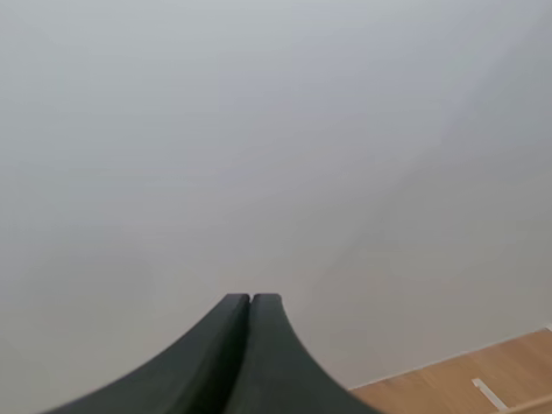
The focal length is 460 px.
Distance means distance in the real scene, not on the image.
The distance from pixel column 121, row 318 to pixel column 242, row 26 is 39 cm.
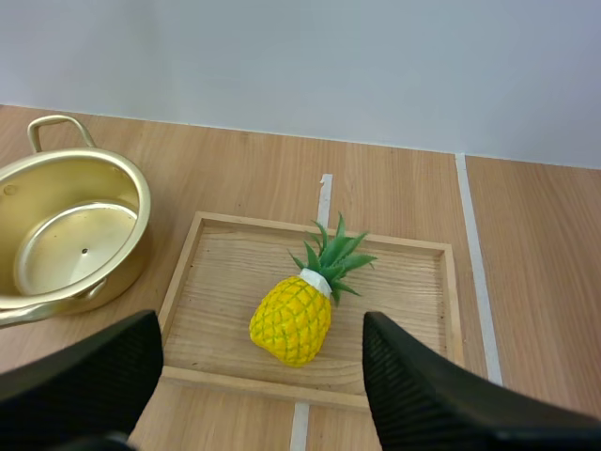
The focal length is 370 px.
The distance from pixel column 82, row 389 to pixel column 7, row 175 is 35 cm.
